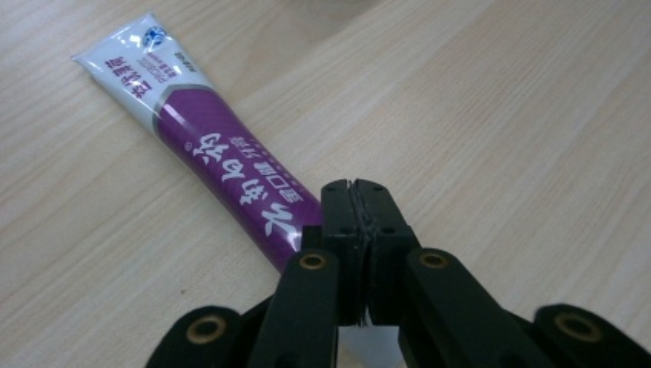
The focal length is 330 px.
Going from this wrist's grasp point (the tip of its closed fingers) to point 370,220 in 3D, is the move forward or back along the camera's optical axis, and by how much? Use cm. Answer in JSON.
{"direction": "back", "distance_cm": 2.7}

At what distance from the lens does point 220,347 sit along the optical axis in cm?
5.3

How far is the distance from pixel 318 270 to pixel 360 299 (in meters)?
0.02

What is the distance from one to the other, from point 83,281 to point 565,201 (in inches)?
8.22

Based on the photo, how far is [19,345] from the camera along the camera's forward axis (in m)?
0.12

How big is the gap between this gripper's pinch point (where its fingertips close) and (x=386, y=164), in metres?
0.05

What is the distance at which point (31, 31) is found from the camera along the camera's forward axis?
0.589ft

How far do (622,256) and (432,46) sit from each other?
13.4 cm

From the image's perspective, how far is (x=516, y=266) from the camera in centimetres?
13.9

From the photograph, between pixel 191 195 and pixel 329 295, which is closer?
pixel 329 295

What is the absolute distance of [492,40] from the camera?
0.613ft

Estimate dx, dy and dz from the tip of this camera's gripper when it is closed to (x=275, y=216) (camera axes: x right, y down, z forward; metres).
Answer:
(-0.027, 0.004, 0.001)

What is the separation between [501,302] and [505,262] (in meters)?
0.02

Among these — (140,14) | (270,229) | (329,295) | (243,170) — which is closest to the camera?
(329,295)

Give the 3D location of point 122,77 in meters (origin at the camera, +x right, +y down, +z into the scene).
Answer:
(-0.095, -0.050, 0.154)

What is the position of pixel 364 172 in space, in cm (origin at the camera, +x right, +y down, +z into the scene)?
(1.8, -0.5, 15.4)

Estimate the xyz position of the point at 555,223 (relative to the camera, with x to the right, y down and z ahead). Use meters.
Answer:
(0.102, 0.017, 0.147)

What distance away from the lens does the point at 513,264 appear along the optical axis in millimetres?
139

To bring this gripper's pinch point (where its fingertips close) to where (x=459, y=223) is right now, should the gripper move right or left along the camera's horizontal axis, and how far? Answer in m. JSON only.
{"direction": "right", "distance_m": 0.049}

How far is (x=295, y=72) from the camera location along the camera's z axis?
0.17 metres

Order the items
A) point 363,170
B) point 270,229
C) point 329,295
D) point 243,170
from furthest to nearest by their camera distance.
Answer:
point 363,170 > point 243,170 > point 270,229 > point 329,295

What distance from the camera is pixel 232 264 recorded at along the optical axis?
0.446 ft

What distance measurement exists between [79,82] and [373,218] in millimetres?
172

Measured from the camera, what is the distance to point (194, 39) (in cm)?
18.1

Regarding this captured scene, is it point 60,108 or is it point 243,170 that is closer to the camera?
point 243,170

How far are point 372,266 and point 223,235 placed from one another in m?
0.08
